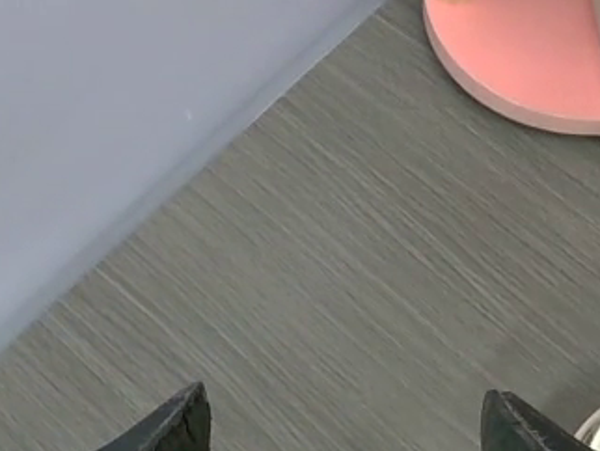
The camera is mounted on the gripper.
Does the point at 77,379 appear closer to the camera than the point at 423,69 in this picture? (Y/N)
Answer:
Y.
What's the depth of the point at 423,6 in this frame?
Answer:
That's 43.3 centimetres.
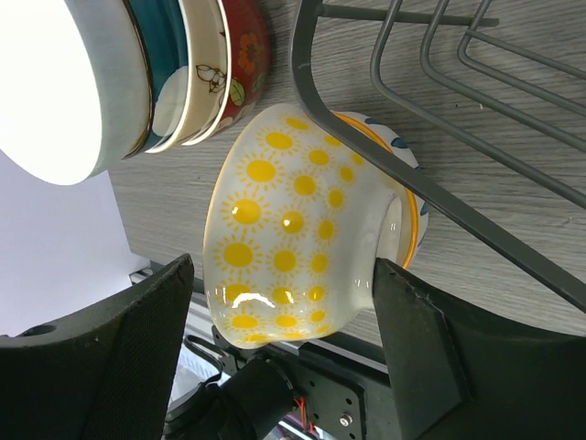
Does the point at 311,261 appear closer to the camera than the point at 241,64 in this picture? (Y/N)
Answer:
Y.
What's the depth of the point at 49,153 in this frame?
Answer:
That's 17.8 centimetres.
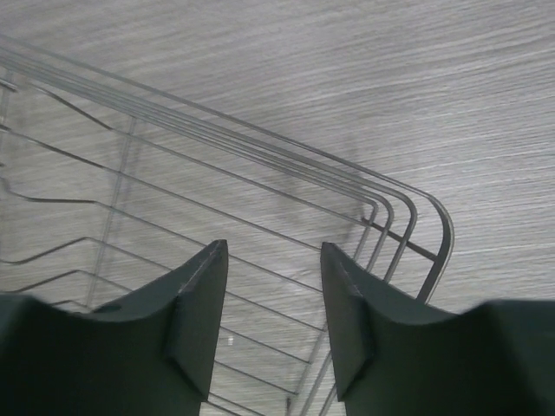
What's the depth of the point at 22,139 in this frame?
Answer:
That's 29.2 centimetres.
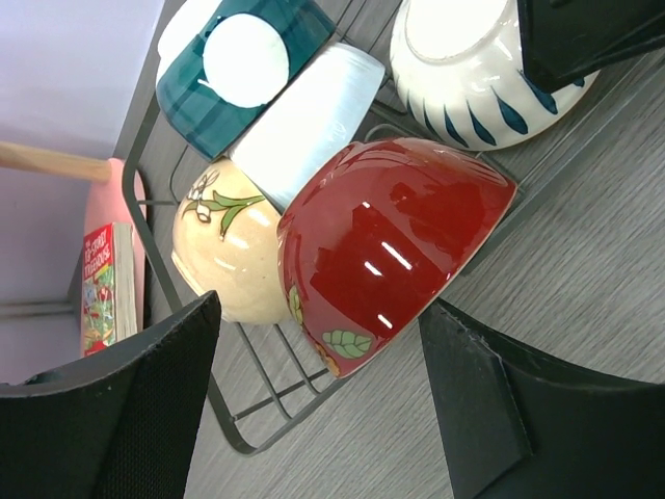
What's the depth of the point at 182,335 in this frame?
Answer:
That's 10.6 centimetres.
